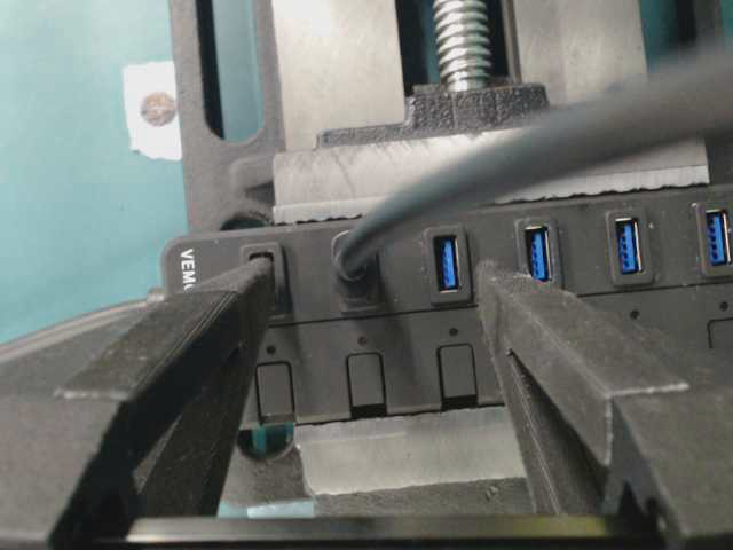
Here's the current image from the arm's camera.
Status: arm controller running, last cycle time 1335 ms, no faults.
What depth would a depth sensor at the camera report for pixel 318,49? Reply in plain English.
Relative to the camera, pixel 318,49 sits at a depth of 197 millimeters.
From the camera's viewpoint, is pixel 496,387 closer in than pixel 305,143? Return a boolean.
True
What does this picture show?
A black USB hub is held in a metal vise on a teal surface, with a grey cable running over it and two dark gripper fingers in the foreground.
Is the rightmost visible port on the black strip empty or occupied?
Empty
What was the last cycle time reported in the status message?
The last cycle time was 1335 ms.
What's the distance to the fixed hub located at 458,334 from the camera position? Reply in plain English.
The distance between the lens and the fixed hub located at 458,334 is 168 millimeters.
